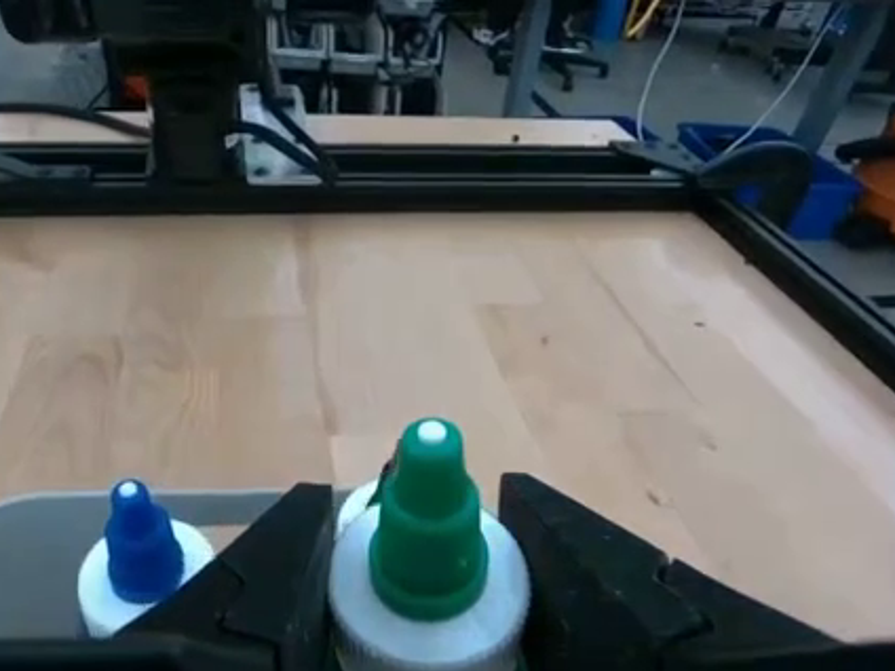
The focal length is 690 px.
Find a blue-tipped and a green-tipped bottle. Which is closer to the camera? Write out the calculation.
Blue-tipped: at (140, 534), depth ~ 12.3 cm
Green-tipped bottle: at (429, 551), depth ~ 7.8 cm
Comparison: 7.8 < 12.3
Closer: green-tipped bottle
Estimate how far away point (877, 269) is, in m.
2.142
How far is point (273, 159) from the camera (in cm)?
45.1
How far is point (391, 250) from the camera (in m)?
0.430
